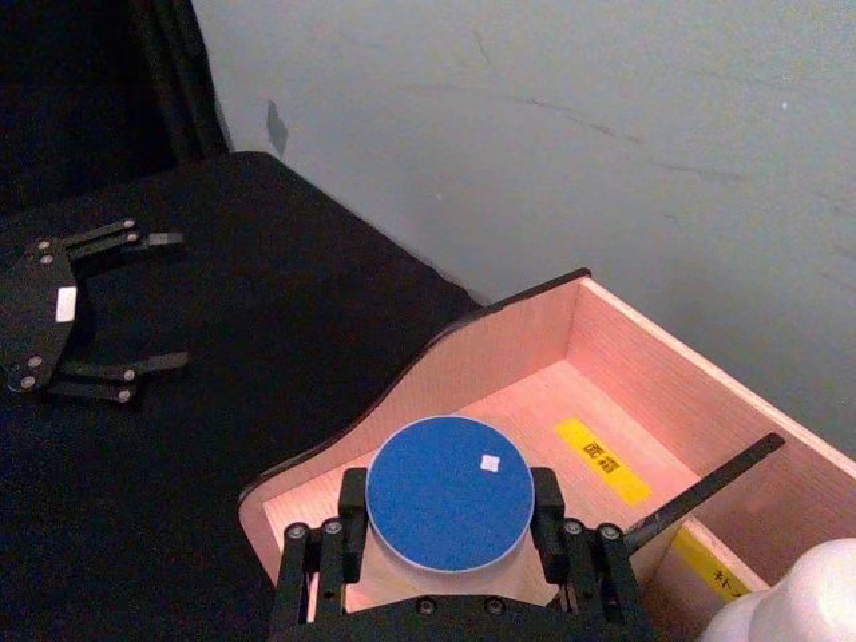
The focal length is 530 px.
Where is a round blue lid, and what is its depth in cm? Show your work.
Pixel: (451, 494)
Edges: (367, 494), (534, 494)
Span in the image = 534 − 367 = 167 px
Actual span ≈ 4.6 cm
Depth = focal length × actual span / span in the image = 530 × 4.6 / 167 = 14.6 cm
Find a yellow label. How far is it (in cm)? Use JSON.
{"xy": [602, 459], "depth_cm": 24.0}
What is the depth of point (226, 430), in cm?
36.6
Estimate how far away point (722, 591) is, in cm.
16.5
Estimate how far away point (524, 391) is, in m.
0.273
